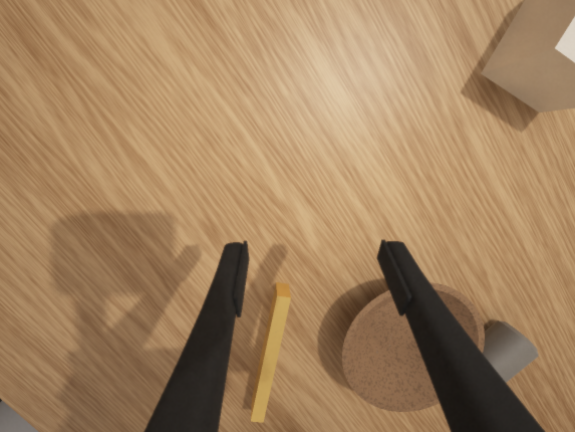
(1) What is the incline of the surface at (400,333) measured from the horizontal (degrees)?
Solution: 0 deg.
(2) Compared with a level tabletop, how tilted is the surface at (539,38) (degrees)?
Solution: 90 deg.
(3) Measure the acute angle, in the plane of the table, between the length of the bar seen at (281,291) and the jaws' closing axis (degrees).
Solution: 78 deg.
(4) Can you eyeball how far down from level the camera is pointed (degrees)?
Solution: 74 deg.
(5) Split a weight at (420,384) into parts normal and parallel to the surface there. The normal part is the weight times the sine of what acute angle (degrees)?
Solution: 44 deg.
